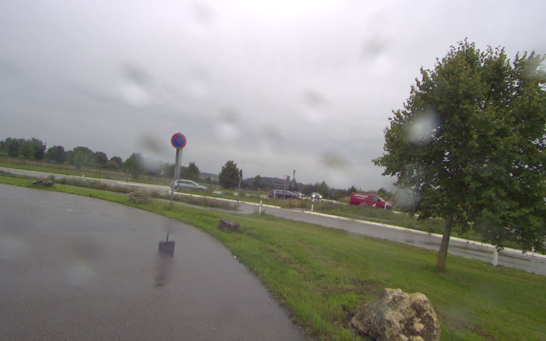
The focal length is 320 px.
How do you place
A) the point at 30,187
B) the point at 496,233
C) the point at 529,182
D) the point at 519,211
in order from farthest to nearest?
the point at 30,187, the point at 529,182, the point at 496,233, the point at 519,211

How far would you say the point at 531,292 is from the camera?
24.4ft

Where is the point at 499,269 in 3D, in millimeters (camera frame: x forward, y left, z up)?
(11225, -8042, -3385)

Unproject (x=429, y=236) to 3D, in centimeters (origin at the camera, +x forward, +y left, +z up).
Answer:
(2027, -996, -408)

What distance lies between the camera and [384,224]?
79.9ft

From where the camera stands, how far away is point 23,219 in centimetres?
749

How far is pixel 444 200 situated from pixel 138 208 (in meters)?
9.61

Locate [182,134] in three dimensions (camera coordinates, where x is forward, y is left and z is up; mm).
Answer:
(12655, 3486, 1331)

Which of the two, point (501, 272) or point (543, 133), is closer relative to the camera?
point (543, 133)

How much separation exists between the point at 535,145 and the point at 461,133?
1.54 meters

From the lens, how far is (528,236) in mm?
7696

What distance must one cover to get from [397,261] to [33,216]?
370 inches

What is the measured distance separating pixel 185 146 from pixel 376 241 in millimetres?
10120

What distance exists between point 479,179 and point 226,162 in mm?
57256

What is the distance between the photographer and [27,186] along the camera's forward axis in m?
15.2

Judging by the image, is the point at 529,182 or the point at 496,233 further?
the point at 529,182

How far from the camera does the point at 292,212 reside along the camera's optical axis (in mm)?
28638

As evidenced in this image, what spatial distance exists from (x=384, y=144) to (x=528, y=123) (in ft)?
11.1

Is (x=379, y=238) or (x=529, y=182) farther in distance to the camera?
(x=379, y=238)

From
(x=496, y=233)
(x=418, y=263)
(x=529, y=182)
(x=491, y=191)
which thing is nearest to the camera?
(x=491, y=191)

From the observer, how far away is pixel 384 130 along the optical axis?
9493 mm

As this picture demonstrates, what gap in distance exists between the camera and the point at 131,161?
5516cm

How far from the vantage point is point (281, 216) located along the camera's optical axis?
23.8m
